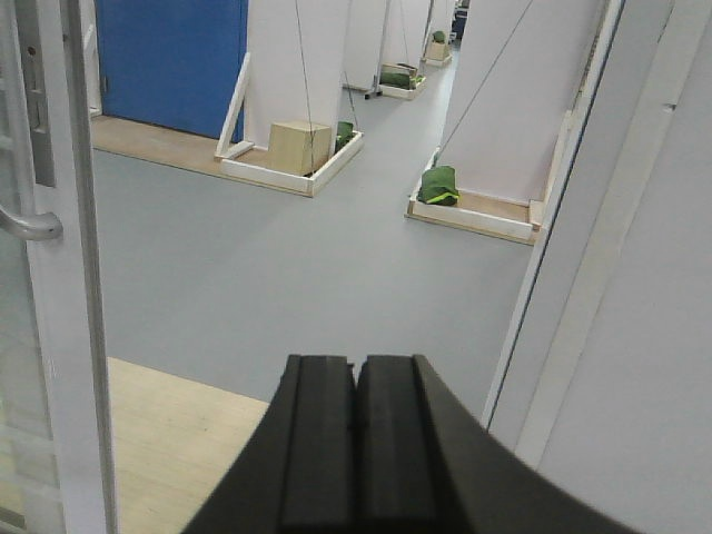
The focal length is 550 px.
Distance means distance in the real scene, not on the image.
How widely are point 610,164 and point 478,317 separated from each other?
1.671 meters

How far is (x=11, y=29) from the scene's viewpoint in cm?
56.7

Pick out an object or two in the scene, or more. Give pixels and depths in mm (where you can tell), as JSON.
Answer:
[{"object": "green bag", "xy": [439, 184]}, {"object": "small wooden box", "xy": [302, 146], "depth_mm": 2971}, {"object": "stile", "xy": [67, 279], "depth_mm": 685}]

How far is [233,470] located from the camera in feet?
0.278

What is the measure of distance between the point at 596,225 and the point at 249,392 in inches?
49.36

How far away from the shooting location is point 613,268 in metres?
0.504

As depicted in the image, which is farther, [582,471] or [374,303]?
[374,303]

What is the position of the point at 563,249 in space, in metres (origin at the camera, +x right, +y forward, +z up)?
(0.190, 0.510, 0.000)

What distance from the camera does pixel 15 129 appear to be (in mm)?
617

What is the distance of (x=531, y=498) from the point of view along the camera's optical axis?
2.77 inches

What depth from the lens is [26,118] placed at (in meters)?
0.603

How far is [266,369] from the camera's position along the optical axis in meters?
1.648

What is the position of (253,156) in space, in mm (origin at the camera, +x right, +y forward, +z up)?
(-624, 3311, 561)

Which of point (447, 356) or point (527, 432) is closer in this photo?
point (527, 432)

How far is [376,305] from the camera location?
2059 mm

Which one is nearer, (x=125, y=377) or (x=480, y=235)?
(x=125, y=377)

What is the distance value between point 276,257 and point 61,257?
63.53 inches

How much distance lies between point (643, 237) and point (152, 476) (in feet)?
3.849
